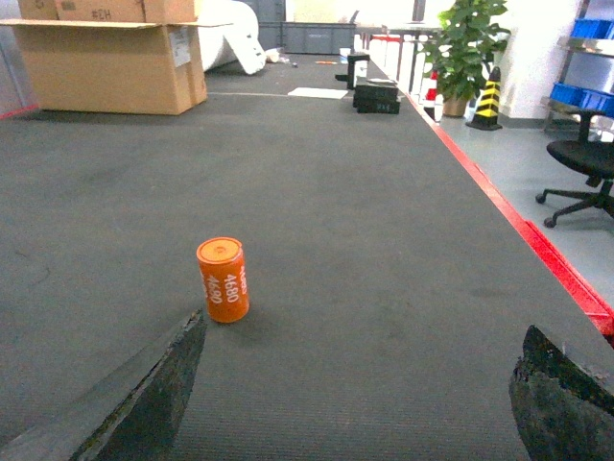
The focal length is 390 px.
[INFO] pixel x=408, y=181 / the orange cap located at x=223, y=279 distance (centimetres): 51.3
[INFO] deeper object, the orange cap located at x=223, y=279 vs pixel x=312, y=183: pixel x=312, y=183
[INFO] camera range gap pixel x=408, y=181 over pixel x=317, y=382 (centimetres): 42.7
[INFO] viewer distance to pixel x=287, y=441 (centimetres): 31.2
[INFO] viewer distance to pixel x=589, y=436 (centimetres): 7.2
[INFO] pixel x=132, y=408 distance from lens (centimetres): 6.9
[INFO] Distance (pixel x=287, y=441, pixel x=589, y=436) (centimetres): 28.1
